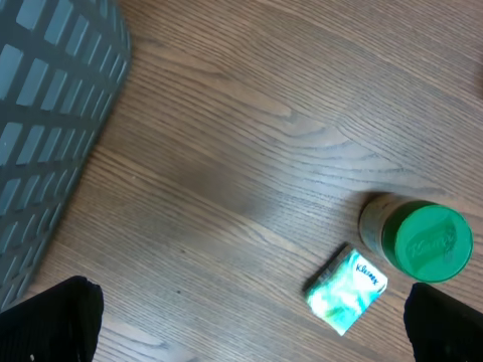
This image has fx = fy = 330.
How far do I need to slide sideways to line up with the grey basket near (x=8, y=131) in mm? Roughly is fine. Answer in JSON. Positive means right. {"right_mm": -127}
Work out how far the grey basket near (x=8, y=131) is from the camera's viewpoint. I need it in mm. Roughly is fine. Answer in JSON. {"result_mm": 172}
